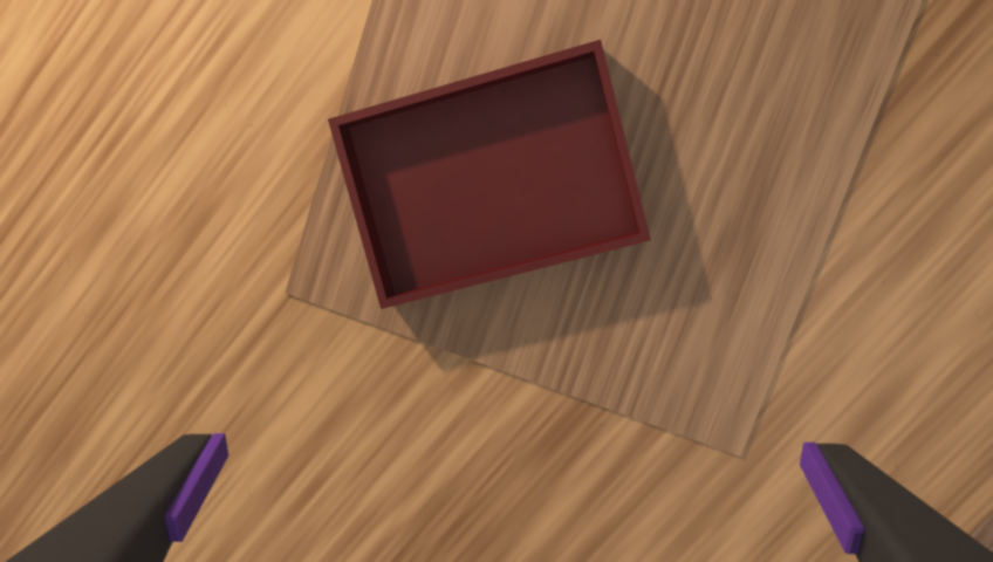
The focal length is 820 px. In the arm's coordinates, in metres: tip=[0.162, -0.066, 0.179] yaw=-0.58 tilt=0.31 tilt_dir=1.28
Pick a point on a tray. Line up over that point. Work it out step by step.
Tray: at (491, 176)
Where the gripper would land: (559, 292)
Error right in the picture ~ -0.031 m
Error up in the picture ~ 0.050 m
Picture right, in the arm's axes = (cos(yaw), sin(yaw)) = (cos(-0.58), sin(-0.58)) = (0.836, -0.548)
Picture up, in the arm's axes = (-sin(yaw), cos(yaw)) = (0.548, 0.836)
Move = error right * picture right + error up * picture up = -0.031 * (0.836, -0.548) + 0.050 * (0.548, 0.836) = (0.001, 0.059) m
Target = tip + move = (0.162, -0.066) + (0.001, 0.059) = (0.163, -0.007) m
Length of the move = sqrt(0.001**2 + 0.059**2) = 0.059 m
Already lined up (within 0.02 m)? 0.059 >= 0.02, so no
